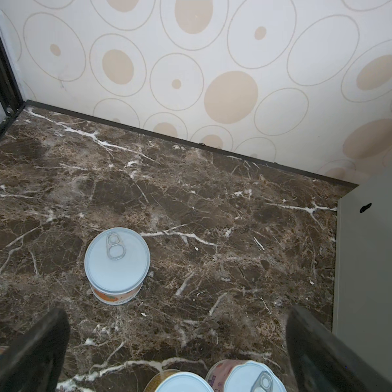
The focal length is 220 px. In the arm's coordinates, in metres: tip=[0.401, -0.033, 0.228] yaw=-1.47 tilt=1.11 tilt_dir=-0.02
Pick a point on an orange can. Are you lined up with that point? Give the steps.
Orange can: at (117, 260)
Spot straight below the gripper: (130, 352)
Error right in the image: about -0.030 m
Error up in the image: about 0.081 m
Image right, in the arm's axes = (cos(yaw), sin(yaw)) = (cos(-1.47), sin(-1.47)) = (0.101, -0.995)
Image up, in the arm's axes = (-sin(yaw), cos(yaw)) = (0.995, 0.101)
Move = error right * image right + error up * image up = -0.030 * (0.101, -0.995) + 0.081 * (0.995, 0.101) = (0.078, 0.038) m
New position = tip + move = (0.401, -0.033) + (0.078, 0.038) = (0.479, 0.005) m
Length of the move = sqrt(0.078^2 + 0.038^2) = 0.087 m
Lined up (within 0.02 m)? 0.087 >= 0.02, so no
